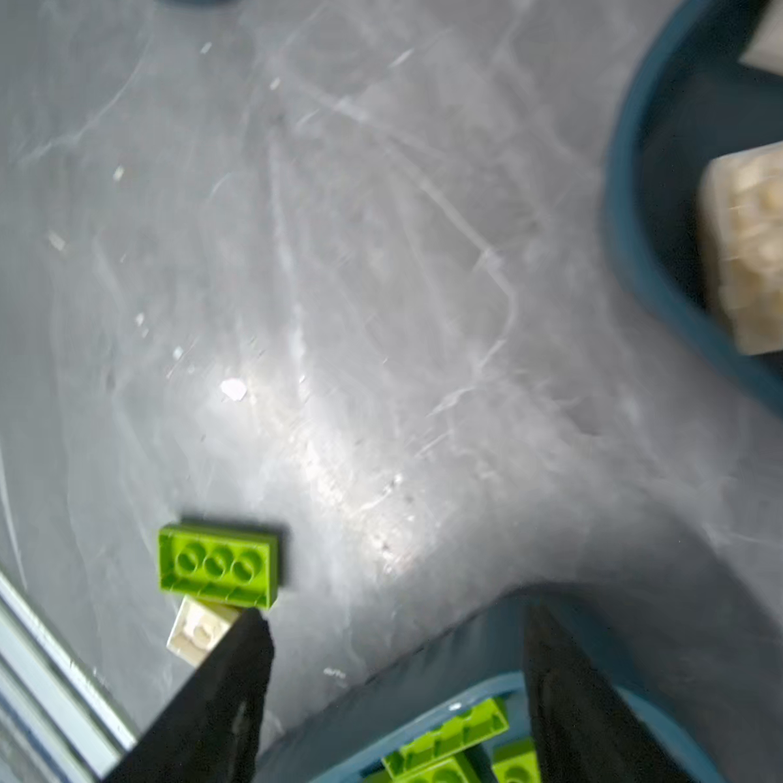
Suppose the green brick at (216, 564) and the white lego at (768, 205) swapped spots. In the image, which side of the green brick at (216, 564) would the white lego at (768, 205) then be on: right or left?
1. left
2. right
1. left
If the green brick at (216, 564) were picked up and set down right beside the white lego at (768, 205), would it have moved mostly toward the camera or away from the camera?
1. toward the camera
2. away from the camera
1. toward the camera
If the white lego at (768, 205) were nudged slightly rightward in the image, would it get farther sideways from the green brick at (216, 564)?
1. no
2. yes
2. yes
